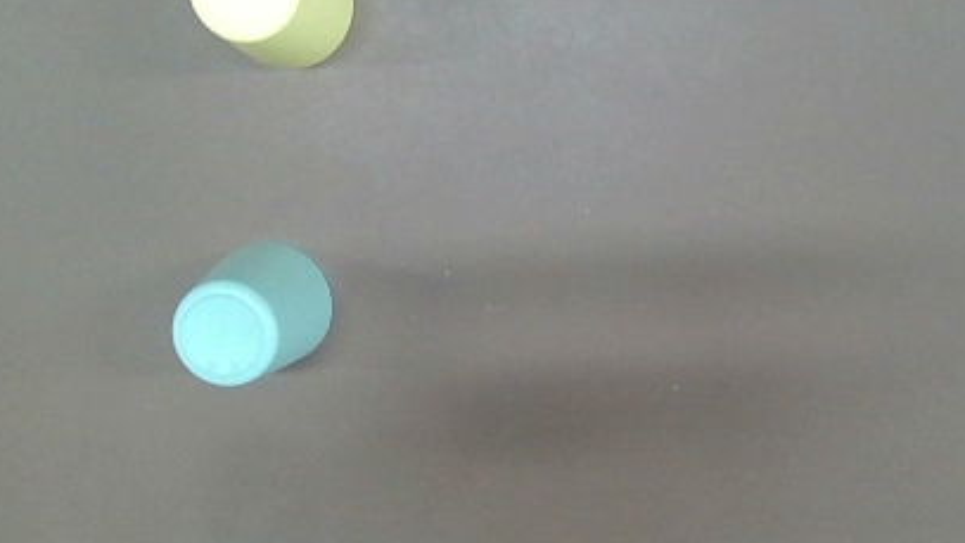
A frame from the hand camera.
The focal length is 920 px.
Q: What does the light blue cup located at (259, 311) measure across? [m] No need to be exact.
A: About 0.07 meters.
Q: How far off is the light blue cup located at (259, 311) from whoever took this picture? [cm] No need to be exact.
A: About 47 centimeters.
